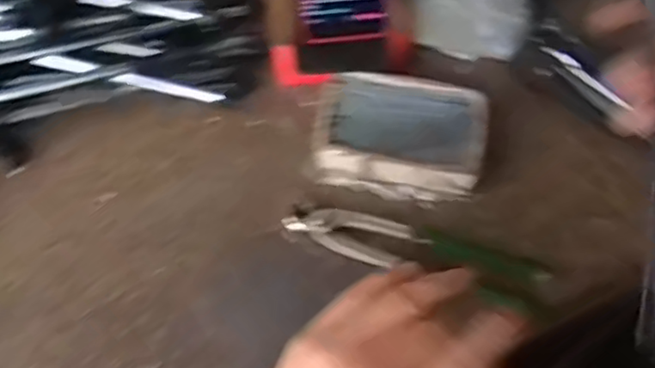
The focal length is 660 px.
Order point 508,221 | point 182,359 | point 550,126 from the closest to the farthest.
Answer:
point 182,359
point 508,221
point 550,126

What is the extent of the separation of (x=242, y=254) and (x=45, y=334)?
15.0 centimetres

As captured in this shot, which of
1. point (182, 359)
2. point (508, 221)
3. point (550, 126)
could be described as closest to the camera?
point (182, 359)

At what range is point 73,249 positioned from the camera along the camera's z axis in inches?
19.76

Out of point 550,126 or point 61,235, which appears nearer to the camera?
point 61,235

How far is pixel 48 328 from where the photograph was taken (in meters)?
0.47

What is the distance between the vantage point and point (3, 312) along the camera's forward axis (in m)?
0.48

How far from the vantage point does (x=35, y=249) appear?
0.50m

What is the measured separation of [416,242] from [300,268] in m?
0.09

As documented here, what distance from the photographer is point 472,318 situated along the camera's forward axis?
0.28 m

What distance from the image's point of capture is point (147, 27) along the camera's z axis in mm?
547

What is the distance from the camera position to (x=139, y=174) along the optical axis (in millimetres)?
540

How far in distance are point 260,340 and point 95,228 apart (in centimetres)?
15.6

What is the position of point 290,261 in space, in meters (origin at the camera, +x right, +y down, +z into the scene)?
(-0.028, 0.059, 0.500)

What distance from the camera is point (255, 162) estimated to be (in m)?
0.54

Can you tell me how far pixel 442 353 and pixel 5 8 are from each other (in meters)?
0.43

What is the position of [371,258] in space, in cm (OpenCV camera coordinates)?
(3.4, 5.6, 49.9)

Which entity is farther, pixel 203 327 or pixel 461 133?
pixel 461 133

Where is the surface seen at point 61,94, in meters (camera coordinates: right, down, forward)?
(-0.218, -0.074, 0.541)

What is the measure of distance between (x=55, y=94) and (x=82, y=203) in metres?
0.10

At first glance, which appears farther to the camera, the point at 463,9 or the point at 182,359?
the point at 463,9

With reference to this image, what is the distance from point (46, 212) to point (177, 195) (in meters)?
0.10

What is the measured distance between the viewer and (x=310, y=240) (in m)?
0.50
